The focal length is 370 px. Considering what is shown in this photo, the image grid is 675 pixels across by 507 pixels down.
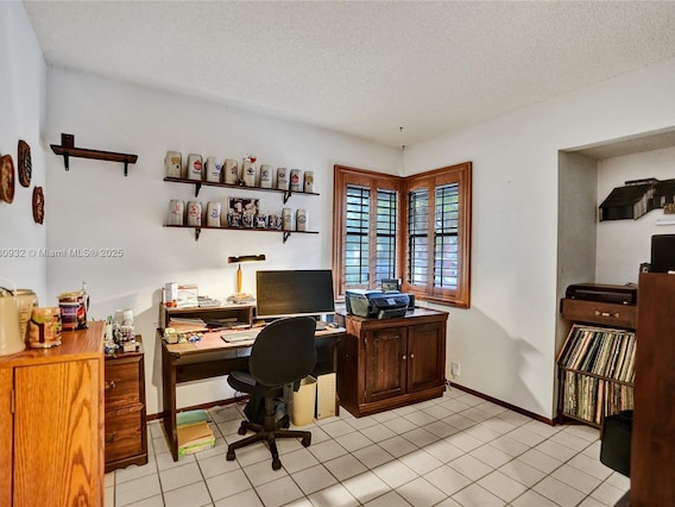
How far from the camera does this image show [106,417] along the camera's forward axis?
2.36m

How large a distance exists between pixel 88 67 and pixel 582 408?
14.9 ft

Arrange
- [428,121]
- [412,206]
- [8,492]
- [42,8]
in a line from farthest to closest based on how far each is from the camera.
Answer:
[412,206], [428,121], [42,8], [8,492]

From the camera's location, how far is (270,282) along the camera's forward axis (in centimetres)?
319

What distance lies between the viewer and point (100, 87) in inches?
112

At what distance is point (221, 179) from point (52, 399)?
2380 mm

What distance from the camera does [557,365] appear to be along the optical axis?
297 cm

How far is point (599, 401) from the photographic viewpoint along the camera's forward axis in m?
2.76

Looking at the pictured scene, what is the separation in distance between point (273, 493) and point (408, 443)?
1053 millimetres

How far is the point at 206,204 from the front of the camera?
325 centimetres

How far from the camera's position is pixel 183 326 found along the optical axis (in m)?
2.91

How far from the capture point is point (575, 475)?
7.57 ft

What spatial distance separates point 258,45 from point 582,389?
11.3 ft

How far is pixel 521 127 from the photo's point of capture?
3.23 m

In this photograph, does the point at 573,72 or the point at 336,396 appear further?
the point at 336,396

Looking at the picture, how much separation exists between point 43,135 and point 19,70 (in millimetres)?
822

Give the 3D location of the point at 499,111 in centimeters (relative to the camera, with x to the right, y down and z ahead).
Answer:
(148, -129, 331)

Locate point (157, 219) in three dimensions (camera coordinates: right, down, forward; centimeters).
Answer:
(-147, -28, 309)

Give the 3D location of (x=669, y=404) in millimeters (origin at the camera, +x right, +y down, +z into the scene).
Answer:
(1149, 520, 1235)

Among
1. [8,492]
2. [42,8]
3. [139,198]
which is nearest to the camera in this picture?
[8,492]

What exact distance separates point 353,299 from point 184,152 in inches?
75.8

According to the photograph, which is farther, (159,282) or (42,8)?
(159,282)
